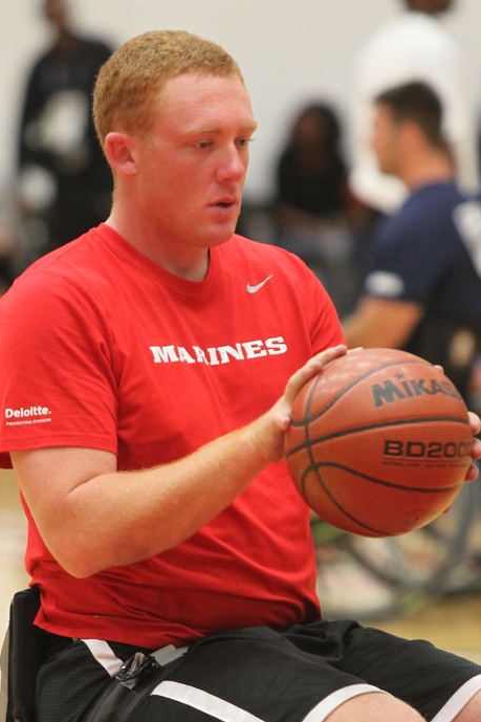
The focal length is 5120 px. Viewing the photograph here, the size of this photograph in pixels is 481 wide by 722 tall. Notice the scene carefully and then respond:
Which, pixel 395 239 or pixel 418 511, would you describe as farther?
pixel 395 239

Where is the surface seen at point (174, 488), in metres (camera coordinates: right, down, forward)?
(-0.07, 0.13, 5.09)

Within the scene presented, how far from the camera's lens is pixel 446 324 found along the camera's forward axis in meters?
13.6

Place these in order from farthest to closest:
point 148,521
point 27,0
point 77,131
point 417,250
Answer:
point 27,0, point 77,131, point 417,250, point 148,521

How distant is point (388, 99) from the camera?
1392cm

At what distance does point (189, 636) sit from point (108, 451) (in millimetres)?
274

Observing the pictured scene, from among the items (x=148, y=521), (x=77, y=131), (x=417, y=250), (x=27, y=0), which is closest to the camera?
(x=148, y=521)

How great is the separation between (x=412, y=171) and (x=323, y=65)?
18349mm

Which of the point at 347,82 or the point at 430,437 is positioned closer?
the point at 430,437

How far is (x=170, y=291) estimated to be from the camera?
5.62 m

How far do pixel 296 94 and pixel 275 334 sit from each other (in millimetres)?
26385

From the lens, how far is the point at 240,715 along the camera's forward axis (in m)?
5.09

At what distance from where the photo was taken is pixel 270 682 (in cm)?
516

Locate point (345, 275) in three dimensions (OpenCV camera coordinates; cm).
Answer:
(59, -48, 2891)

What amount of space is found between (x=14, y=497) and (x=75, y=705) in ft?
47.4

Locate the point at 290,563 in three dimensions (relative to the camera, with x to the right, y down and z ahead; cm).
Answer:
(6, 22, 561)

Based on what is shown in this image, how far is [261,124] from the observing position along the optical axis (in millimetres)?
33031

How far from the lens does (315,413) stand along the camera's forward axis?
5067 mm

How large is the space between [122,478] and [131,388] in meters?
0.25

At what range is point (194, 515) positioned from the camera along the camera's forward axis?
5111 mm

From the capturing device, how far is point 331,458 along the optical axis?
201 inches

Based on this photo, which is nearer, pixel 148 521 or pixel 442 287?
pixel 148 521

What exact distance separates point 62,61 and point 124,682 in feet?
68.5
